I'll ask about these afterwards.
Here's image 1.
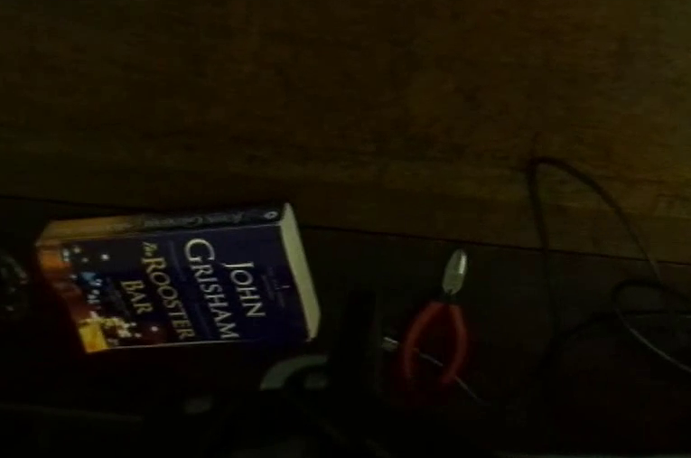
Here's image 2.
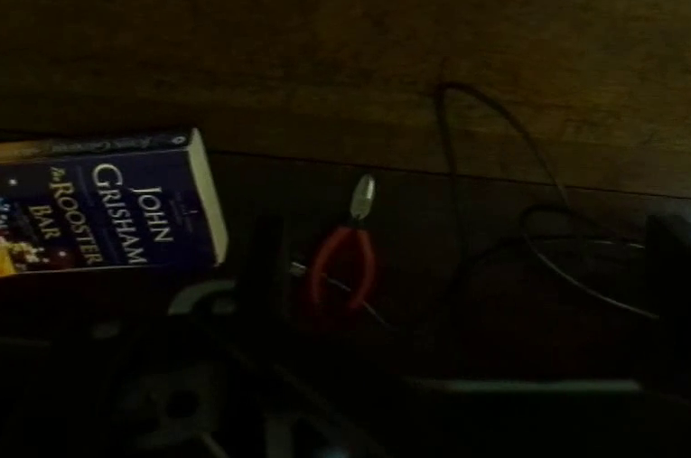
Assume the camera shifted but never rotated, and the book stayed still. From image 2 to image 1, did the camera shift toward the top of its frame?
yes
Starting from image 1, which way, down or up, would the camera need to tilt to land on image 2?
down
